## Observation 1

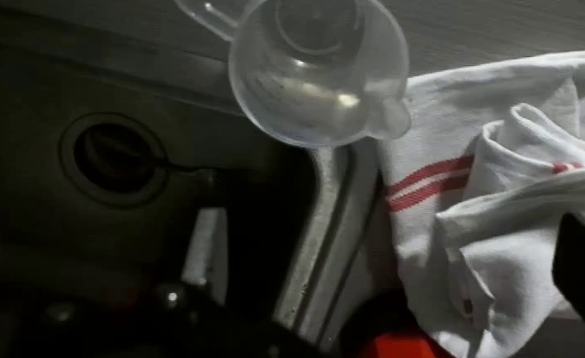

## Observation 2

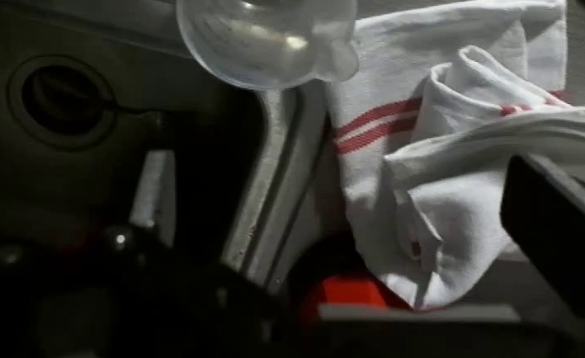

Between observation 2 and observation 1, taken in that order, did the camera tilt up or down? up
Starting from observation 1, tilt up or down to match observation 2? down
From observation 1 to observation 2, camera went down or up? down
